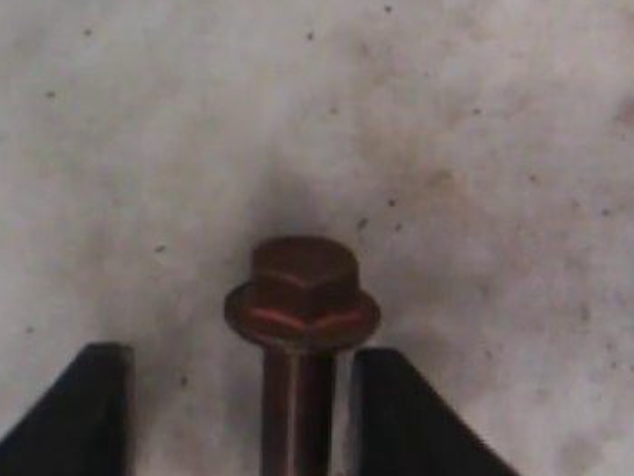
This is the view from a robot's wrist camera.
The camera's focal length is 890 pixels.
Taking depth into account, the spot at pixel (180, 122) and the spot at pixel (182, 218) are 0.013 m apart.
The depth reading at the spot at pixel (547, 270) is 0.139 m.
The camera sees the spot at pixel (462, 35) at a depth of 0.124 m.
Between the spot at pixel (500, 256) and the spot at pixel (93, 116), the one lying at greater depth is the spot at pixel (500, 256).
